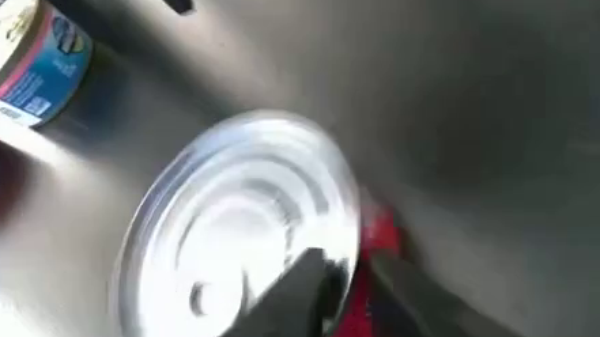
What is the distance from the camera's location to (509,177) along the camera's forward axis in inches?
4.72

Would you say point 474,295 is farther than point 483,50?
No

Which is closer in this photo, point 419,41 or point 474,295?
point 474,295

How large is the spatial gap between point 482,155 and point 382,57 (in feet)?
0.184

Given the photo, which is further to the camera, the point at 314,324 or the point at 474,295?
the point at 474,295

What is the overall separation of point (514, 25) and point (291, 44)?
0.090m

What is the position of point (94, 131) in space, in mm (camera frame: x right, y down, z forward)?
(-117, -21, 254)

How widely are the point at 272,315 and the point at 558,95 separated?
10.4 centimetres

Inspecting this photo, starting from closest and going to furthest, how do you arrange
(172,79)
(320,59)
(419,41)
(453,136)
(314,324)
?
(314,324)
(453,136)
(419,41)
(320,59)
(172,79)

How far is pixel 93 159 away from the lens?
0.793ft

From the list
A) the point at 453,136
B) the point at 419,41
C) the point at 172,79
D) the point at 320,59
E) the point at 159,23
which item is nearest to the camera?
the point at 453,136

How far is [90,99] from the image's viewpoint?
0.896ft

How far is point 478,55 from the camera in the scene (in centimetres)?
14.2

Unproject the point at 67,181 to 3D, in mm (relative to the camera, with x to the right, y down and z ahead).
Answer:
(-129, 7, 246)

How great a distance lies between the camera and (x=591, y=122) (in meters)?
0.115

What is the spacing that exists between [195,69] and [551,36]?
0.520 ft

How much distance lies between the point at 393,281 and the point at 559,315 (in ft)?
0.157

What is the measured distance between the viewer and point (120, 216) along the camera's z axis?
0.676 ft

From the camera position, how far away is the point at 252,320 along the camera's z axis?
0.068 metres

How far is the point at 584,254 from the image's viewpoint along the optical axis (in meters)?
0.102

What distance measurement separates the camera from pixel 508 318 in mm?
105

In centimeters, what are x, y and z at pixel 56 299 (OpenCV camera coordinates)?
(-11.5, 6.2, 20.6)
